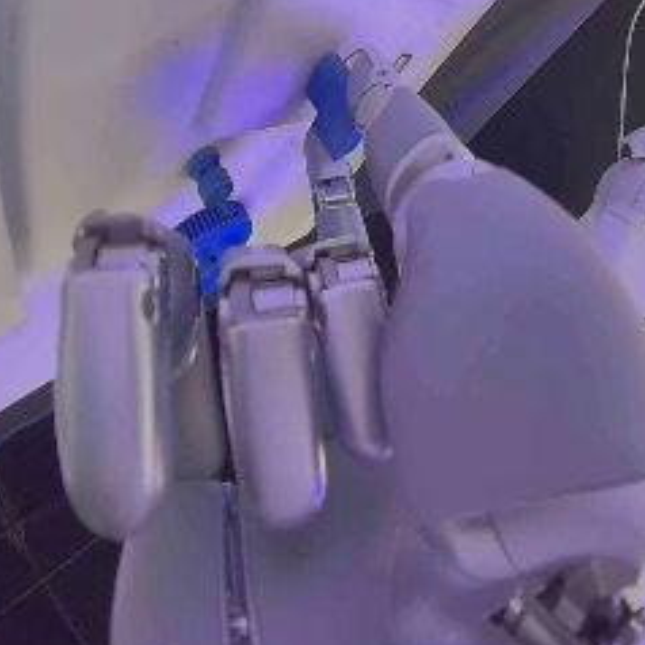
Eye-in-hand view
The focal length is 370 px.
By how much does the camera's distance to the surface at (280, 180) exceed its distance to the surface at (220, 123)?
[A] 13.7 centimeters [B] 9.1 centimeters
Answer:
[B]
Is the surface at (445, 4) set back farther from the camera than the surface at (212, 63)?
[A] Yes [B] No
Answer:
[A]
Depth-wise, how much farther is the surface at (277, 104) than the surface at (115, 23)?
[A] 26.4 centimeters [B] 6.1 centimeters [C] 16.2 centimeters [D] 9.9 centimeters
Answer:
[B]
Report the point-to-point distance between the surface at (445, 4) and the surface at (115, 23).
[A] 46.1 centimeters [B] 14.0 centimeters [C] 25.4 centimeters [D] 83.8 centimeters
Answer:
[B]
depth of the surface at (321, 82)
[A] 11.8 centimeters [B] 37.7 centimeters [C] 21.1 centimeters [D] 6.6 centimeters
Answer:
[A]
